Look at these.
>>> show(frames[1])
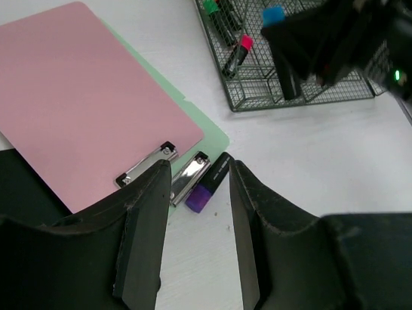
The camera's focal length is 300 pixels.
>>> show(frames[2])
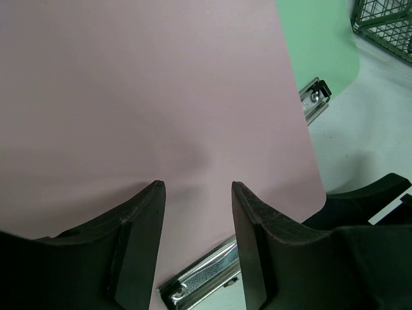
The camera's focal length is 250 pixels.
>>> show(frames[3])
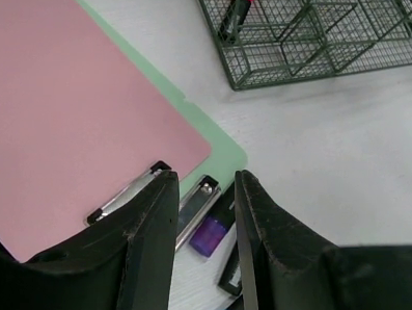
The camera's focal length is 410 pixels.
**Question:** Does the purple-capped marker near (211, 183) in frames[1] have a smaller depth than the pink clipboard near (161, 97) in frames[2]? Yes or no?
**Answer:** no

